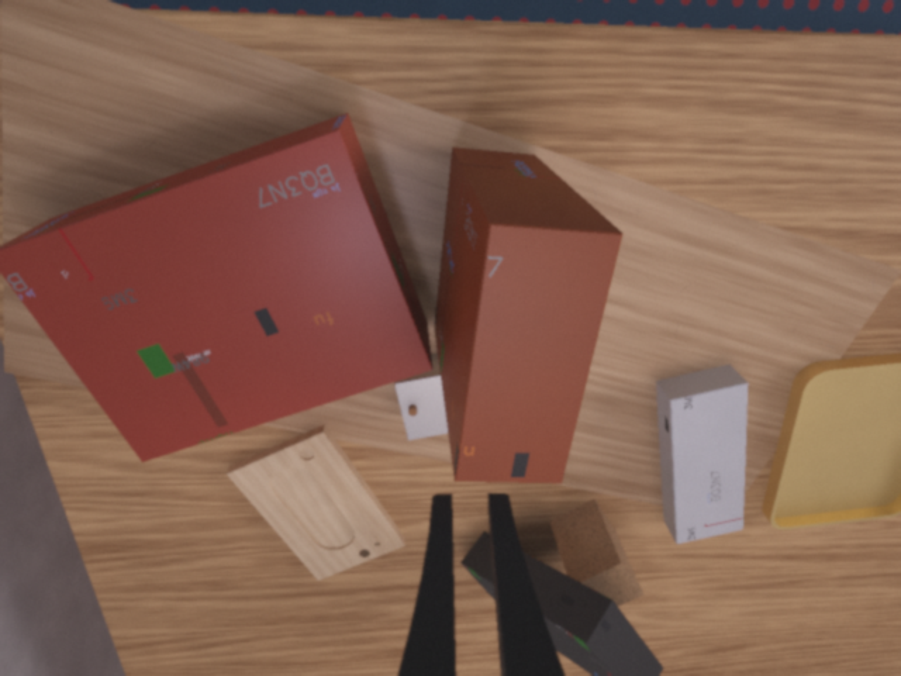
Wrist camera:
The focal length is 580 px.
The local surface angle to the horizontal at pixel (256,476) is 0°.
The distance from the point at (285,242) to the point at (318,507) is 28.8 centimetres.
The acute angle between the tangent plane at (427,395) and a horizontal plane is 0°.
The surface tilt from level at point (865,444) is 0°.
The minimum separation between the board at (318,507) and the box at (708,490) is 26.0 centimetres.
